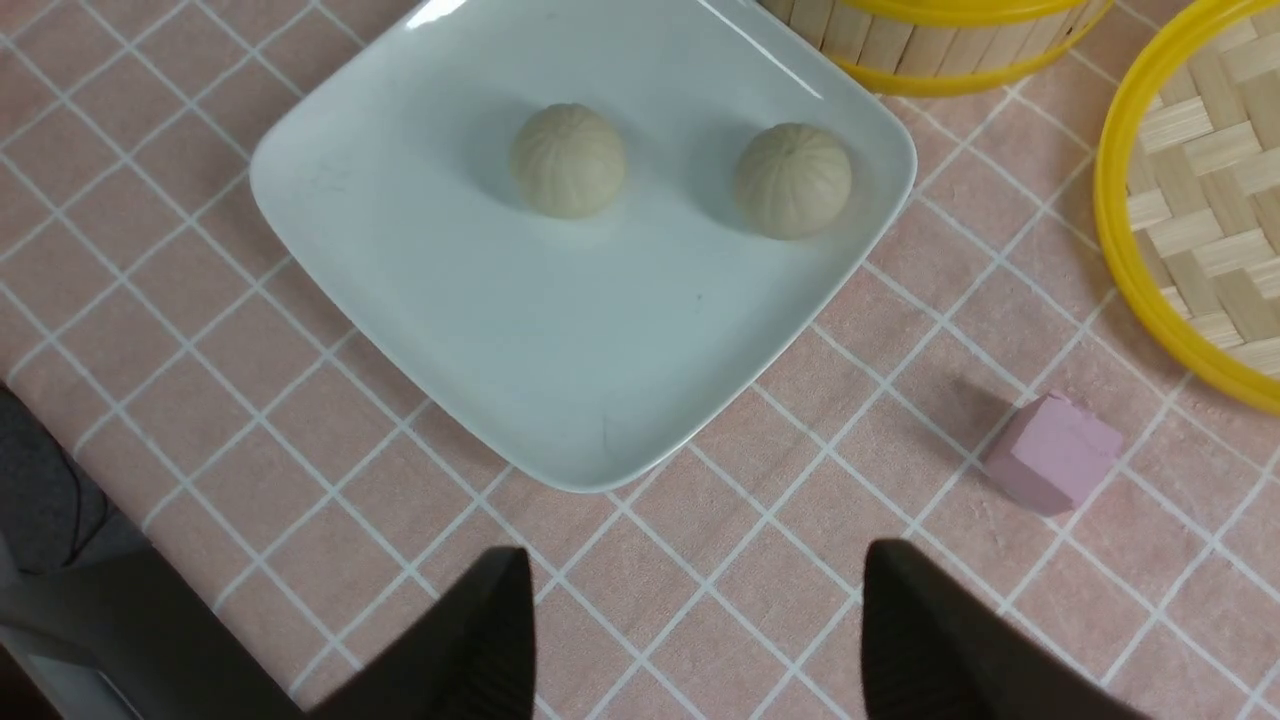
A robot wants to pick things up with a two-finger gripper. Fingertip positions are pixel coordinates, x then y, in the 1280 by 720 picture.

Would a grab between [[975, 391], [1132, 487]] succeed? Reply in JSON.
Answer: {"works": true}

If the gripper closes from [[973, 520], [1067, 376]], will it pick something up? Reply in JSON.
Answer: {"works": true}

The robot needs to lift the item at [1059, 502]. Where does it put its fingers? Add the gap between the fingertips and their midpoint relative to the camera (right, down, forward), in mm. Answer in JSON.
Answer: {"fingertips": [[980, 419], [1101, 501]], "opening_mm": 58, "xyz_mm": [161, 35, 386]}

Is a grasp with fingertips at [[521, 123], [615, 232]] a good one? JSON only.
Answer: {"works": true}

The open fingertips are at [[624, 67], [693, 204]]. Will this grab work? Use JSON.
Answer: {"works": false, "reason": "misses"}

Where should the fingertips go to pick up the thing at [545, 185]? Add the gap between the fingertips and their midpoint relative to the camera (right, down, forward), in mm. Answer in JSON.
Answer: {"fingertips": [[490, 189], [648, 161]], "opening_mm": 75, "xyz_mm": [-42, -94, 423]}

